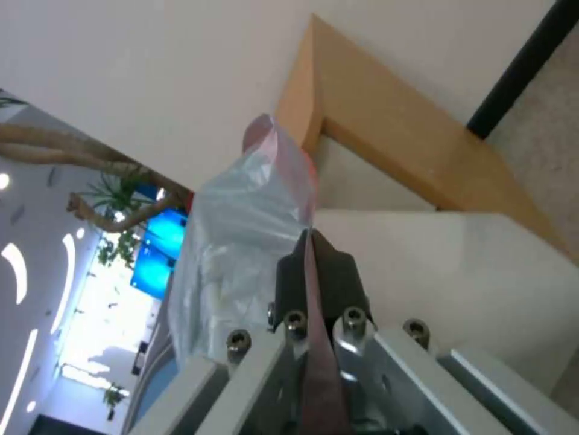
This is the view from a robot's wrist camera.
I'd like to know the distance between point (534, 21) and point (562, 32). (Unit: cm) 5.8 cm
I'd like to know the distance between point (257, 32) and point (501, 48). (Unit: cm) 49.9 cm
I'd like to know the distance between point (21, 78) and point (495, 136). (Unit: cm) 105.0 cm
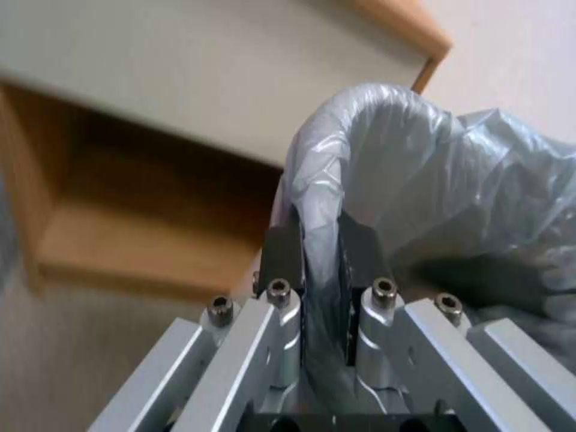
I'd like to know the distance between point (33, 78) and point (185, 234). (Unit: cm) 27.7 cm
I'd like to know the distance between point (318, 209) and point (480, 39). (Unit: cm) 78.1 cm
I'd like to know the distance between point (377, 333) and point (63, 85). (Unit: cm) 29.8 cm
